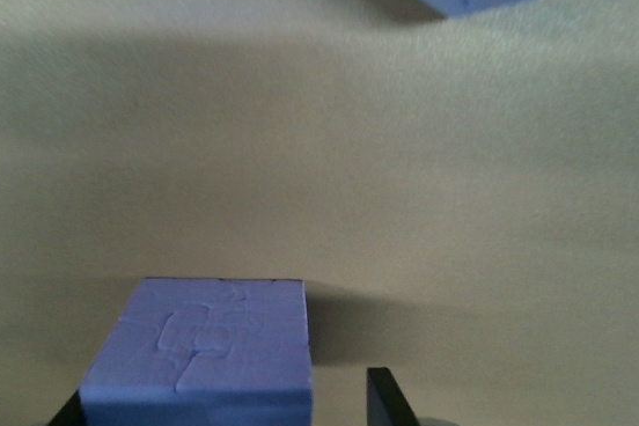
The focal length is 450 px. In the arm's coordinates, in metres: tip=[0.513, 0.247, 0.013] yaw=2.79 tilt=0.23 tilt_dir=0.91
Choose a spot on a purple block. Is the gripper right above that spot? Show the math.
Purple block: at (203, 380)
Spot straight below the gripper: (248, 348)
Gap right in the picture ≈ -0.004 m
Gap up in the picture ≈ 0.033 m (as if seen from straight overhead; perspective puts the point's pixel below the landing spot)
Picture right, in the arm's axes = (cos(yaw), sin(yaw)) = (cos(2.79), sin(2.79)) = (-0.939, 0.344)
Picture up, in the arm's axes = (-sin(yaw), cos(yaw)) = (-0.344, -0.939)
Move = gap right * picture right + gap up * picture up = -0.004 * (-0.939, 0.344) + 0.033 * (-0.344, -0.939) = (-0.008, -0.032) m
Target = tip + move = (0.513, 0.247) + (-0.008, -0.032) = (0.505, 0.215) m
Length of the move = sqrt((-0.008)^2 + (-0.032)^2) = 0.033 m
Lined up (within 0.02 m)? 0.033 >= 0.02, so no
